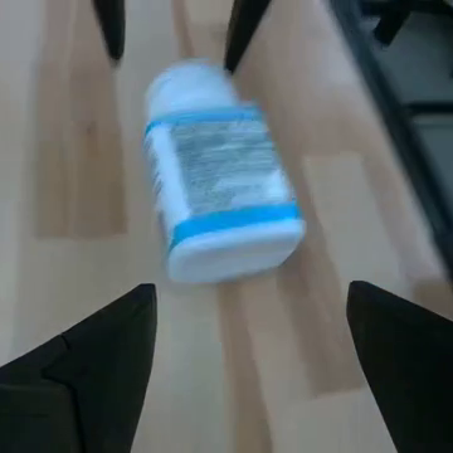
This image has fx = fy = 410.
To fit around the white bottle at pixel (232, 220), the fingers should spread 4.7 centimetres.
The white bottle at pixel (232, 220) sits 13.6 centimetres from the camera.
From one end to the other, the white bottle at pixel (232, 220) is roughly 9.0 centimetres.
